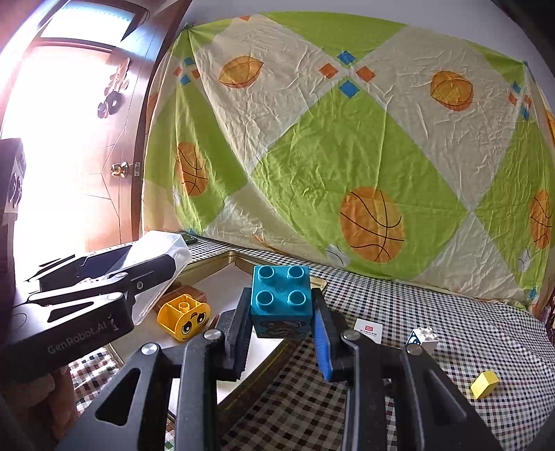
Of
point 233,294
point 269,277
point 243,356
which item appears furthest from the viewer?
point 233,294

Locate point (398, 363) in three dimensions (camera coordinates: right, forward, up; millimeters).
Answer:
(44, 61, -47)

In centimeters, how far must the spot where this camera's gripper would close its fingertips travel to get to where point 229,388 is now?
11.9

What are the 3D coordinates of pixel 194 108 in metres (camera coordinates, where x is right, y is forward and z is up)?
(-0.264, 0.527, 0.402)

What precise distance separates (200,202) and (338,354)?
1.921 ft

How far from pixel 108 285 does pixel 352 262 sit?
18.60 inches

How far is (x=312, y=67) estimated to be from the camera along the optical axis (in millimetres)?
392

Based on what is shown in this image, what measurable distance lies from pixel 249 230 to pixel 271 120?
289mm

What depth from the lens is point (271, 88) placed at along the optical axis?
1.437 ft

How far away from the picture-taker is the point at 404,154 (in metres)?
0.371

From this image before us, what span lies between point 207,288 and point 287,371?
191 millimetres

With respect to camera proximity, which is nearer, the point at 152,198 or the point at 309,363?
the point at 309,363

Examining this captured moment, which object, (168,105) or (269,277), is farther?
(168,105)

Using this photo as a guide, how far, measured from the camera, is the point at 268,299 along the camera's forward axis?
103mm

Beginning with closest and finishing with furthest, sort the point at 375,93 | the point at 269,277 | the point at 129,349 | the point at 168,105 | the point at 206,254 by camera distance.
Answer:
1. the point at 269,277
2. the point at 129,349
3. the point at 375,93
4. the point at 206,254
5. the point at 168,105

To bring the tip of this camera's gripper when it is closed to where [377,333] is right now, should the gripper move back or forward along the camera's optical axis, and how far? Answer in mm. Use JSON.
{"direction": "forward", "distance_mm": 106}

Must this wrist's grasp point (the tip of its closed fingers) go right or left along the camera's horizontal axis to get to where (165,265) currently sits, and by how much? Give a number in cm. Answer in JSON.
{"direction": "left", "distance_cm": 8.0}

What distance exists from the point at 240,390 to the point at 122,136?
0.961 m

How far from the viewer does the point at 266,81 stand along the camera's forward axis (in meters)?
0.437

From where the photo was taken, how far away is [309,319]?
0.100 meters

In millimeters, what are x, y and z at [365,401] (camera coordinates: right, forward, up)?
(25, 44, -47)

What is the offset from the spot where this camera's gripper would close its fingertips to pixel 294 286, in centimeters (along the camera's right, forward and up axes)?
(0.6, -2.2, 1.2)

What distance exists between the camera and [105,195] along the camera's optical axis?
73.4cm

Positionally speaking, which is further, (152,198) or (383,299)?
(152,198)

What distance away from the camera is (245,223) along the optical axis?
560 mm

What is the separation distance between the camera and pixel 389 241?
16.50 inches

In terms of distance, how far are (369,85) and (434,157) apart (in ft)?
0.708
